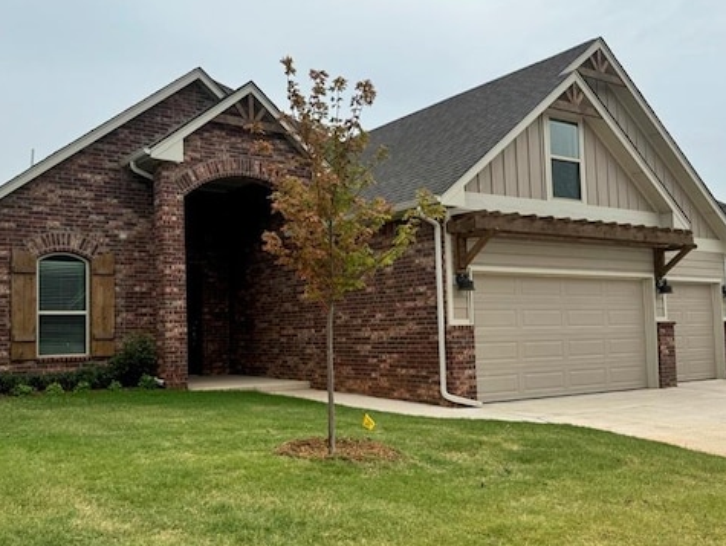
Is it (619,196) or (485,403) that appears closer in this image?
(485,403)

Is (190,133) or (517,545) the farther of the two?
(190,133)

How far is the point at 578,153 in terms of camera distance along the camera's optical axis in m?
14.2

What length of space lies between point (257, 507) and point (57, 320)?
9.50m

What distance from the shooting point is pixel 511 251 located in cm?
1271

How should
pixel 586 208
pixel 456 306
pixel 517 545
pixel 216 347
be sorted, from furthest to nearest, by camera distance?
pixel 216 347 > pixel 586 208 > pixel 456 306 > pixel 517 545

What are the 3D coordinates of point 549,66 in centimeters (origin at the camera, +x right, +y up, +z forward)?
(386, 427, 1530)

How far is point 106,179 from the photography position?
13.5 meters

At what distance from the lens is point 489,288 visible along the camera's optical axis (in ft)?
41.3

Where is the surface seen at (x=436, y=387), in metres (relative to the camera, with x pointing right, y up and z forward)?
(1.19, -1.86, 11.81)

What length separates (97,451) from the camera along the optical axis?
6.69m

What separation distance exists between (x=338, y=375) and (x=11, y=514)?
9460 mm

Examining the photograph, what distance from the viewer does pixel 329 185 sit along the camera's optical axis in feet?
22.2

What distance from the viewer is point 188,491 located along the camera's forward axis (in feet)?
17.2

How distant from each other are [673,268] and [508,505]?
12651mm

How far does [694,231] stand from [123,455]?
14.6m

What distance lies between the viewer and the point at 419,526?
460 centimetres

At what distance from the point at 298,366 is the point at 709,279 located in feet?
32.4

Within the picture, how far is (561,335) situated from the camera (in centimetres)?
1351

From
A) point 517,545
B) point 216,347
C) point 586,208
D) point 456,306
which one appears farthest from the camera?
point 216,347

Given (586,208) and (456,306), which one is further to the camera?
(586,208)

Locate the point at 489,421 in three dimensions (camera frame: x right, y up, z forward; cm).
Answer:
(168, -197, 966)

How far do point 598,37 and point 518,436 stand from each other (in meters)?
10.3
